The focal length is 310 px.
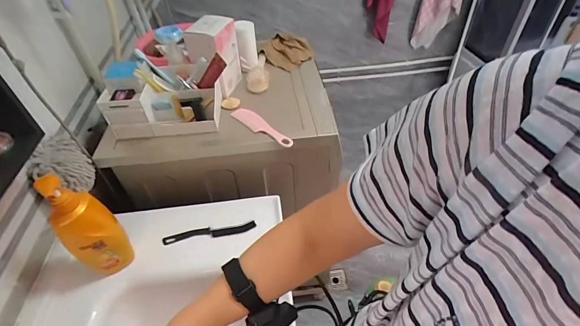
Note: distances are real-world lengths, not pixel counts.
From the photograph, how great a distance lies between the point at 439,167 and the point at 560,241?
0.259ft

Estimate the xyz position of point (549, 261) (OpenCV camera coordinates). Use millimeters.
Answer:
(135, 51, 163)

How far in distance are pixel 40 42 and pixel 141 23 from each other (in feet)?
1.91

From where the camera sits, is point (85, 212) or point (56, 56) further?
point (56, 56)

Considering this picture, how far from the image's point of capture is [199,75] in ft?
2.61

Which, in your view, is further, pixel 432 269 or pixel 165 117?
pixel 165 117

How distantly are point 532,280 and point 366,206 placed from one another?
144mm

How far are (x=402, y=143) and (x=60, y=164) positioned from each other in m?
0.68

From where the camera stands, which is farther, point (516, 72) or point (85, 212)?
point (85, 212)

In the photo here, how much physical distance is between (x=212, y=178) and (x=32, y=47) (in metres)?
0.49

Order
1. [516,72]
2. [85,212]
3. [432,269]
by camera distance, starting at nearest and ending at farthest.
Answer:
[516,72], [432,269], [85,212]

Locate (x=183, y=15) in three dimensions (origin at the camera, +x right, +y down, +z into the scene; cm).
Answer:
(-54.4, -75.4, 159.4)

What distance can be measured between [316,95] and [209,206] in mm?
557

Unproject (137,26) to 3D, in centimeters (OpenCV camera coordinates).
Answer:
(-60.7, -54.3, 124.7)

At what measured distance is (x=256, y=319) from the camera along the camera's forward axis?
14.99 inches

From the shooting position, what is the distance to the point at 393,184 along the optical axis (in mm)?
266

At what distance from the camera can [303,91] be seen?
1.04m

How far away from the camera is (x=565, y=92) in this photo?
0.17 meters

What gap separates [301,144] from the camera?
75.3cm

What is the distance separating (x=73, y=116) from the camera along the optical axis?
83.1cm

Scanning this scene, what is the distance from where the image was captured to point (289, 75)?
0.92 m

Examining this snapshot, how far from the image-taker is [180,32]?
75.1 cm

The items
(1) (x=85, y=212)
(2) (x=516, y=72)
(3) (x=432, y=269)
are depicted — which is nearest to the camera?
(2) (x=516, y=72)
